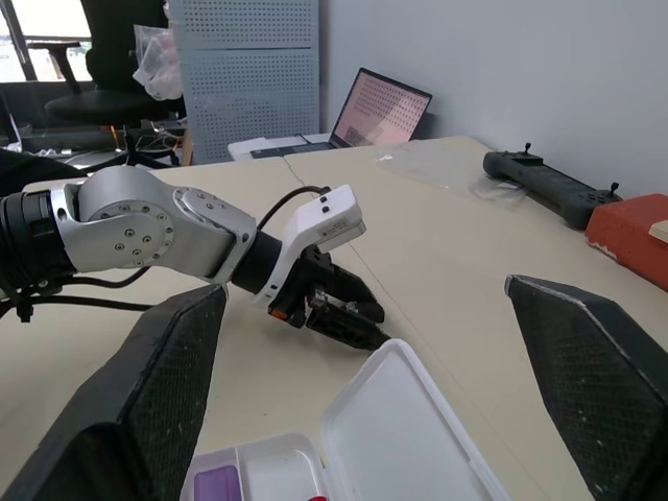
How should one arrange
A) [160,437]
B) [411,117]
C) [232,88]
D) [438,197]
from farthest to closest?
[232,88] → [411,117] → [438,197] → [160,437]

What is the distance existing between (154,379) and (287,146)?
1.097m

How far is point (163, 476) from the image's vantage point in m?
0.065

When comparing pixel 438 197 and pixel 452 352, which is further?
pixel 438 197

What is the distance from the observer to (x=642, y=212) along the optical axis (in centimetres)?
48.4

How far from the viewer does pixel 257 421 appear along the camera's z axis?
28.9cm

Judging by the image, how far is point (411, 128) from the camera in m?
0.921

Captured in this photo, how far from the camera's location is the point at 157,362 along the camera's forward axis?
0.214 feet

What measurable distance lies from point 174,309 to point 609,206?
566 mm

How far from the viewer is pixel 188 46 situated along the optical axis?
1.139m

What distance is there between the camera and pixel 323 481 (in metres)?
0.248

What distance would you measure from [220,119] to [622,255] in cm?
111.7

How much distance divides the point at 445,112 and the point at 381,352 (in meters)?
0.770

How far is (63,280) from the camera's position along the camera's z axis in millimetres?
265

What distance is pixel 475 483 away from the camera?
6.95 inches

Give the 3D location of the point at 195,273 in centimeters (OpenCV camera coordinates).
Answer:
(-9.7, 1.7, 30.1)

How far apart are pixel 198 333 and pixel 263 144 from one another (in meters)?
1.076

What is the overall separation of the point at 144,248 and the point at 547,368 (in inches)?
9.65

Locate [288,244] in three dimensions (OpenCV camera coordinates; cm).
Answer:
(-2.9, -0.4, 29.8)

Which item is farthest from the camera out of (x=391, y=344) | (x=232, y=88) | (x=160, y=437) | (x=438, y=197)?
(x=232, y=88)

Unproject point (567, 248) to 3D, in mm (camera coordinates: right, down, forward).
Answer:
(297, -2, 509)

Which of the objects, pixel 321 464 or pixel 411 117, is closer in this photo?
pixel 321 464

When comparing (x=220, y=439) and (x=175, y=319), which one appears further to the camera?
(x=220, y=439)
